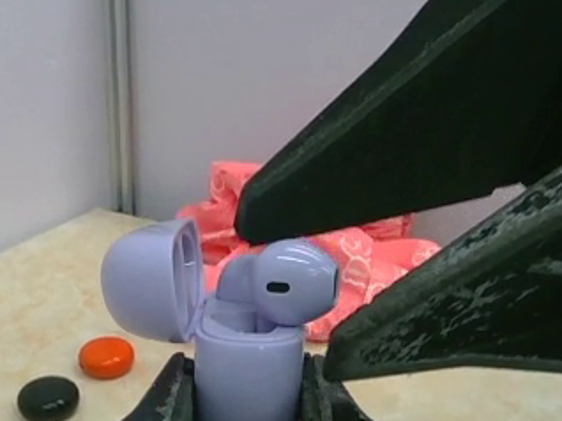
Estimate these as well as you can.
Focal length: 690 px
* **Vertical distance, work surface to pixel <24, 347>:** 0.0in
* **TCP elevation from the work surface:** 10.3in
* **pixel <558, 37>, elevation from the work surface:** 13.1in
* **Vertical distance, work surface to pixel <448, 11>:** 13.2in
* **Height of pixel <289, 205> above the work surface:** 11.8in
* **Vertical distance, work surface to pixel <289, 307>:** 11.3in
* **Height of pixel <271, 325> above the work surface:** 11.1in
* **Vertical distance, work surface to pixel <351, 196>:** 11.8in
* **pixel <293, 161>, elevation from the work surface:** 12.2in
